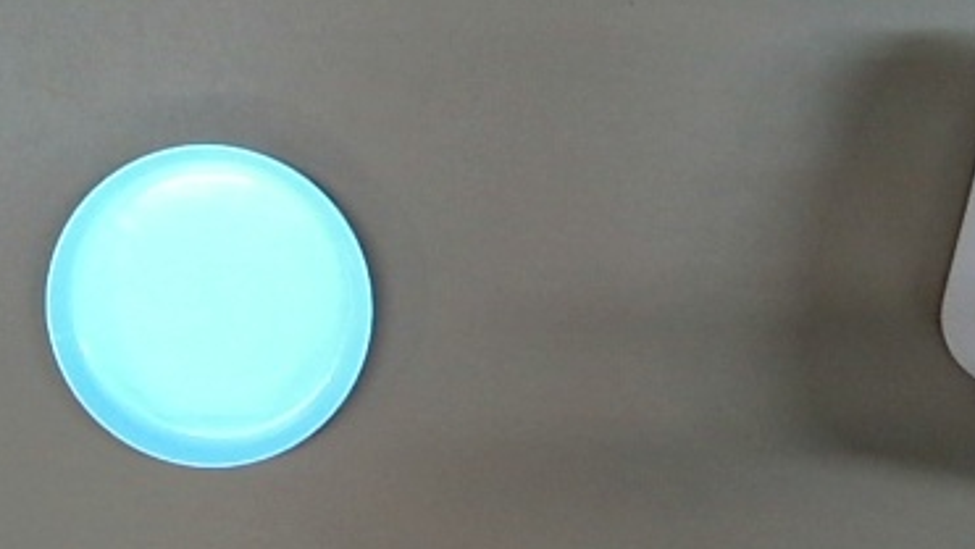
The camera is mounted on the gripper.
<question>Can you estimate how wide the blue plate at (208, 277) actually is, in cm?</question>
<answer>19 cm.</answer>
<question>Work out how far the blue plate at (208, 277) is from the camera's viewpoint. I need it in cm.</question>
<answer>59 cm.</answer>
